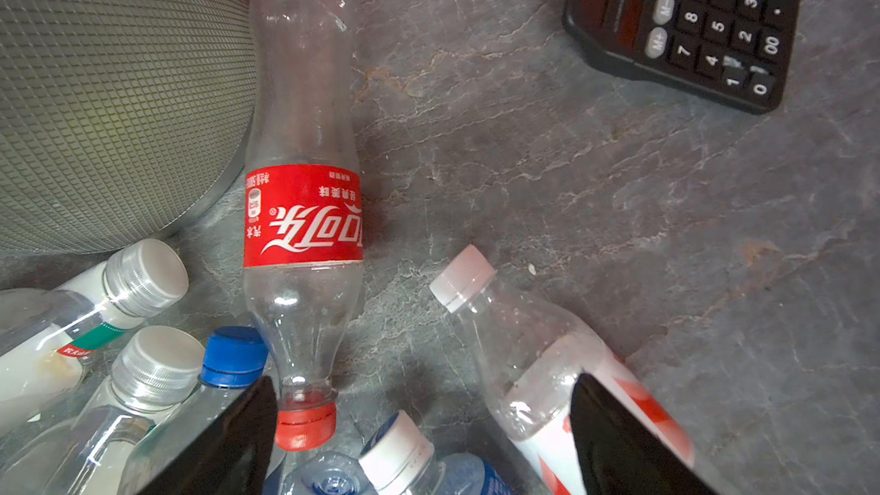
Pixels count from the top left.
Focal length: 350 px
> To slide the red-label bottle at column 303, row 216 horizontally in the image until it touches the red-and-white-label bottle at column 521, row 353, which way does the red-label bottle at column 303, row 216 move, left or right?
Right.
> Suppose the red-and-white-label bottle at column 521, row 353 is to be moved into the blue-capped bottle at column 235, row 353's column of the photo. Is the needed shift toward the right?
No.
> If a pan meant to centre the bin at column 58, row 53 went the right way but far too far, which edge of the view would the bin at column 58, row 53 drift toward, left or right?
Right.
